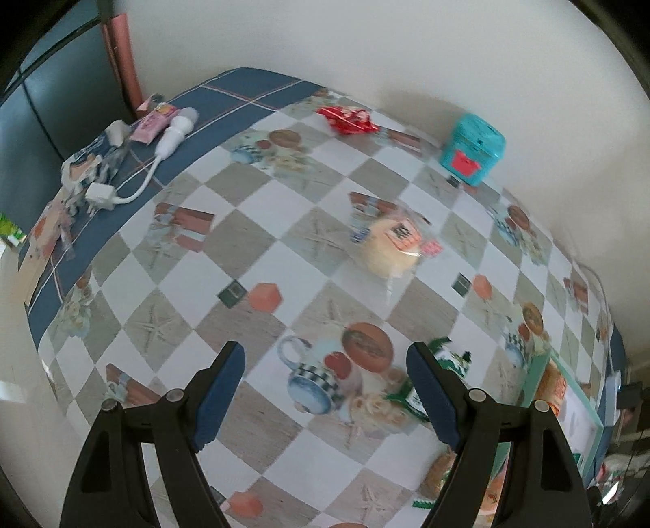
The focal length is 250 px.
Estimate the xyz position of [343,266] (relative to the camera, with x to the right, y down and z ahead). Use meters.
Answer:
(0.020, -0.013, 0.247)

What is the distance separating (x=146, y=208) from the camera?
0.25 meters

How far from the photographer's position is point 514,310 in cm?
24.7

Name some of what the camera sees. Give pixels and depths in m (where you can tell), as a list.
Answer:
- plug (101, 195)
- red snack packet (349, 120): 0.297 m
- wrapped round bun (392, 248): 0.204 m
- green biscuit pack (452, 360): 0.192 m
- teal toy box (473, 150): 0.265 m

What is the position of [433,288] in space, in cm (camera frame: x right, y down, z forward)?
(11.6, 0.9, 24.7)

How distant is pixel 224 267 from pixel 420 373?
0.666 ft

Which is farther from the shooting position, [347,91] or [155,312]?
[347,91]

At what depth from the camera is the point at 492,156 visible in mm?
252

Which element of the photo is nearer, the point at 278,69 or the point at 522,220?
the point at 522,220

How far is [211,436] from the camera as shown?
0.216 feet

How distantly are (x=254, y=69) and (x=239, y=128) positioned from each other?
0.30 metres

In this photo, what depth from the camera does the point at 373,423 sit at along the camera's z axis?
191 mm

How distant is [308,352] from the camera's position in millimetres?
211

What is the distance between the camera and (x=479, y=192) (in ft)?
1.05

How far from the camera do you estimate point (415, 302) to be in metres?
0.24

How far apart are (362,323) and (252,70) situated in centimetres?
61.7

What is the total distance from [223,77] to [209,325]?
0.57m

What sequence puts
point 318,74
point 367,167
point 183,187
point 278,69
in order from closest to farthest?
1. point 183,187
2. point 367,167
3. point 318,74
4. point 278,69
